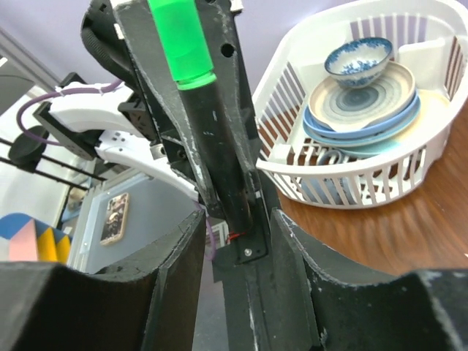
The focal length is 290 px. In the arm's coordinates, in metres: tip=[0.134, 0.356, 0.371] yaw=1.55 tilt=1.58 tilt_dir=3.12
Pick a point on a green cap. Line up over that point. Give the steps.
Green cap: at (176, 16)
Spot straight below the gripper: (237, 214)
Gap right in the picture ≈ 0.022 m (as if seen from straight overhead; perspective puts the point's pixel left of the landing spot)
Gap up in the picture ≈ 0.022 m
Picture right, in the arm's axes = (cos(yaw), sin(yaw)) = (cos(1.55), sin(1.55)) = (0.021, 1.000)
Picture up, in the arm's axes = (-sin(yaw), cos(yaw)) = (-1.000, 0.021)
Move = gap right × picture right + gap up × picture up = 0.022 × (0.021, 1.000) + 0.022 × (-1.000, 0.021) = (-0.022, 0.022) m
New position = tip + move = (0.134, 0.356) + (-0.022, 0.022) = (0.112, 0.378) m
Length of the move = √((-0.022)² + 0.022²) = 0.031 m
Lined up before moving (within 0.02 m)? 0.031 ≥ 0.02, so no
